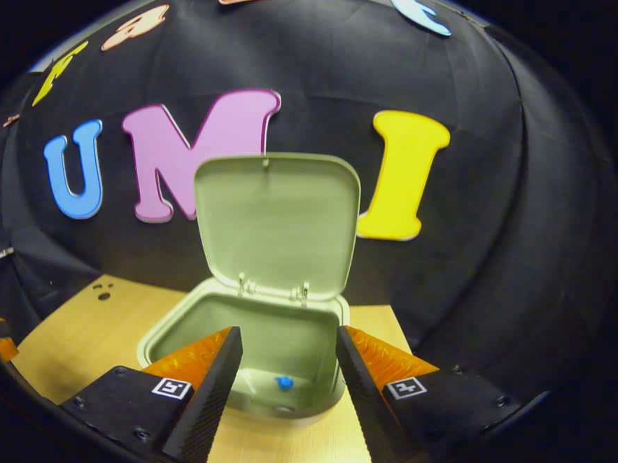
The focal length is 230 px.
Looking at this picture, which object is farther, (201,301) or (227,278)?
(227,278)

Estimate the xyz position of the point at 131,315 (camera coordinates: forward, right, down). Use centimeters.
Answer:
(47.2, -52.7, 28.6)

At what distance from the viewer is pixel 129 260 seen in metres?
0.522

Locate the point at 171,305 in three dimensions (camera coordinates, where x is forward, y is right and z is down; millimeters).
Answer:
(555, -412, 255)

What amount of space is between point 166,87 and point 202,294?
45.4 centimetres

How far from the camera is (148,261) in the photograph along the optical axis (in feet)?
1.720

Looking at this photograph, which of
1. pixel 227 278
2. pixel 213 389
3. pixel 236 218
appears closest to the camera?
pixel 213 389

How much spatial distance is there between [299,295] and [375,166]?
0.289 meters

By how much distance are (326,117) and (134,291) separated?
0.821 metres

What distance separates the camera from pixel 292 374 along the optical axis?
0.363 meters

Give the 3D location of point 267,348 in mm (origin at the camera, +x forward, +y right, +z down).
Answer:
(346, -71, 238)

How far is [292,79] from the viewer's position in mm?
309

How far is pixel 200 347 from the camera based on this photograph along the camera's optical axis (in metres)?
0.103

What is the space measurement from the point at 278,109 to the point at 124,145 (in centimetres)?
36.0

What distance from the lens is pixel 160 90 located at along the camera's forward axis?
0.291 metres

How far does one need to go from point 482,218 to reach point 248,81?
62.4 centimetres

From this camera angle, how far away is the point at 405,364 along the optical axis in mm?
88

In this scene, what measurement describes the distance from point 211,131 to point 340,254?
1.099ft

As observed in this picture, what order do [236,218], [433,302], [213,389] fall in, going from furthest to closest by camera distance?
[433,302]
[236,218]
[213,389]

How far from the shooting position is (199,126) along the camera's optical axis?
0.342 m

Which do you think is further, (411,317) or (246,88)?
(411,317)

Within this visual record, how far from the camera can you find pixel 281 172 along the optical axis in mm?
224

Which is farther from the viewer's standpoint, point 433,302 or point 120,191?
point 433,302
